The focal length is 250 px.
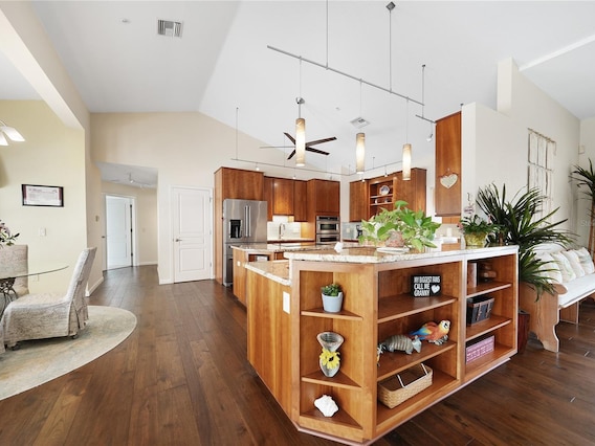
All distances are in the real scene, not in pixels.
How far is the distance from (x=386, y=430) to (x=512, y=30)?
381 centimetres

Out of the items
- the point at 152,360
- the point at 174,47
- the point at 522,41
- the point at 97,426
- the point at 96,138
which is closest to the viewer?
the point at 97,426

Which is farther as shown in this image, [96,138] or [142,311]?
[96,138]

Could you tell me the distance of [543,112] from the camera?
3.63 m

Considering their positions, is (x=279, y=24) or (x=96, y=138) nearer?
(x=279, y=24)

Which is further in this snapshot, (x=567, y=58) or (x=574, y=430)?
(x=567, y=58)

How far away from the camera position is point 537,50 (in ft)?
9.58

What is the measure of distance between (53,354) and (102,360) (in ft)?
1.80

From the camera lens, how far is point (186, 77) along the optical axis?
414 centimetres

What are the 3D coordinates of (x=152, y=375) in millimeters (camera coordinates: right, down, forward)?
(-1223, 1279, 2028)

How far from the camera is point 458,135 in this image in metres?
2.98

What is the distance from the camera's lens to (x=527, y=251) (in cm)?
271

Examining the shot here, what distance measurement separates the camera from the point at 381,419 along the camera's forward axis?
1.51m

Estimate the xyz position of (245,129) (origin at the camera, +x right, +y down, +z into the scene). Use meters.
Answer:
(-1.26, -2.24, 5.93)

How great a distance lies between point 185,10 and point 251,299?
10.8 feet

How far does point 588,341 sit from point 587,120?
3.72 metres

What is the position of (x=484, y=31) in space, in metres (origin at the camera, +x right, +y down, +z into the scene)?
(1.95, -2.01, 2.76)

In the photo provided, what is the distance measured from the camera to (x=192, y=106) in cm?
524

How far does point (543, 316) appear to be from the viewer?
272 centimetres

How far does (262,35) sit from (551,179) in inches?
182

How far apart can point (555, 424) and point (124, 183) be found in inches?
350

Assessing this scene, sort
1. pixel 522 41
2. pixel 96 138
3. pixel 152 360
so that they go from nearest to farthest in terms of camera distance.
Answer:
1. pixel 152 360
2. pixel 522 41
3. pixel 96 138

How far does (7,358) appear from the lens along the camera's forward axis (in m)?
2.16
